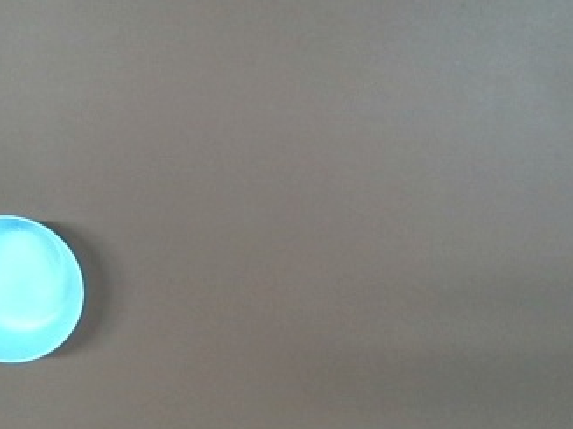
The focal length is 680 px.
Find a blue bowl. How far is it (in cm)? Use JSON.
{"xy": [6, 284], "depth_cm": 57.6}
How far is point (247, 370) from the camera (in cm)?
58.6
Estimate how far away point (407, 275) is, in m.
0.575
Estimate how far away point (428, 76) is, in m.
0.552
